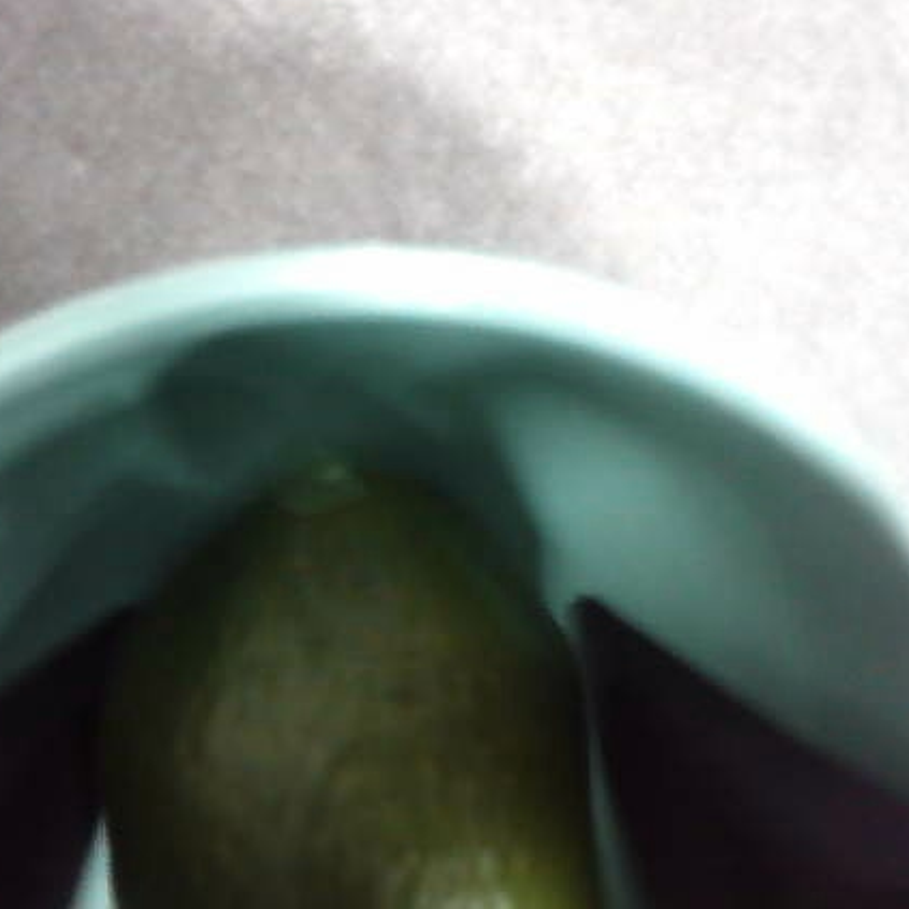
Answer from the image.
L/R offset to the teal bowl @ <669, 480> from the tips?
For the teal bowl @ <669, 480>: 33 millimeters to the right.

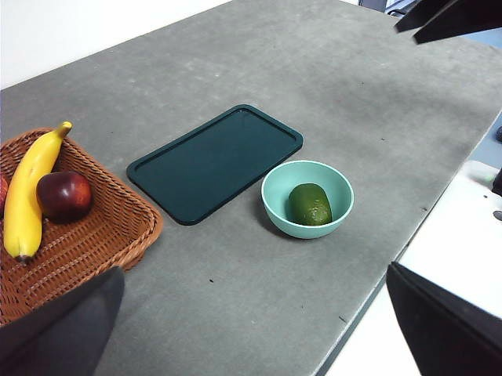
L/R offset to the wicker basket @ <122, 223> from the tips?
For the wicker basket @ <122, 223>: 176 millimeters to the left.

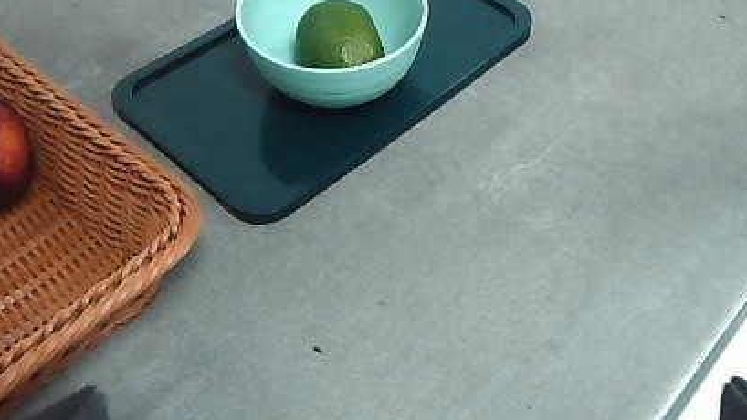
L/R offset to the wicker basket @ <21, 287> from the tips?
For the wicker basket @ <21, 287>: 213 millimeters to the left.

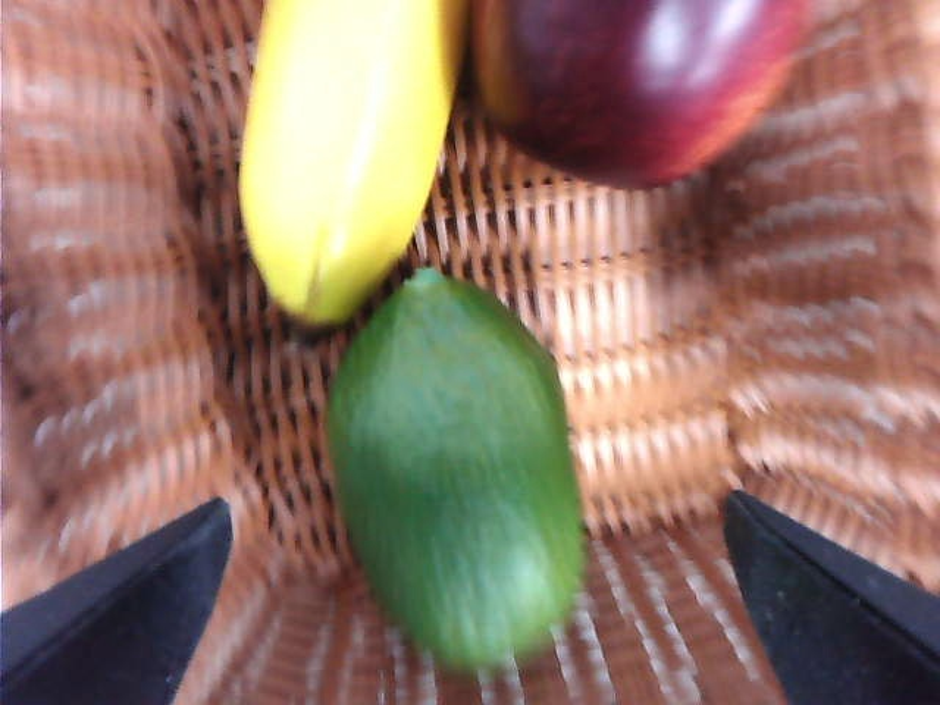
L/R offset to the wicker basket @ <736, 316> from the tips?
For the wicker basket @ <736, 316>: 65 millimeters to the right.

